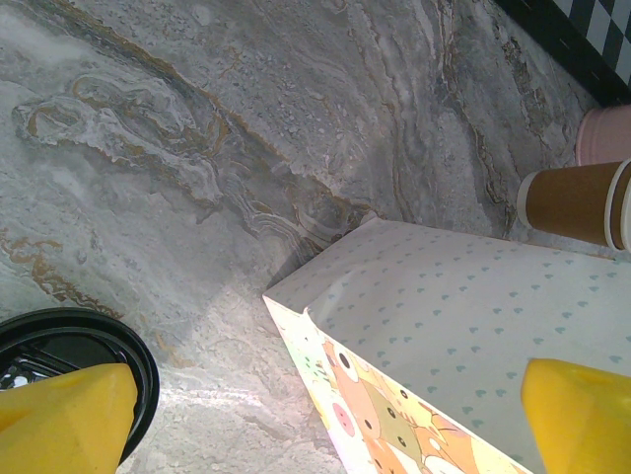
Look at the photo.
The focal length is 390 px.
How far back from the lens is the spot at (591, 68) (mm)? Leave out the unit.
421
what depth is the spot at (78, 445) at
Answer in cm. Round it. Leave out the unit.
7
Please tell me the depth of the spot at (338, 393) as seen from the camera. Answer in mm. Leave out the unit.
227
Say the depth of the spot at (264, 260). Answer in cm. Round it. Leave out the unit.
26
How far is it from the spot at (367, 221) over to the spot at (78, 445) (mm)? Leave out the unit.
250
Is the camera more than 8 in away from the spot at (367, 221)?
yes
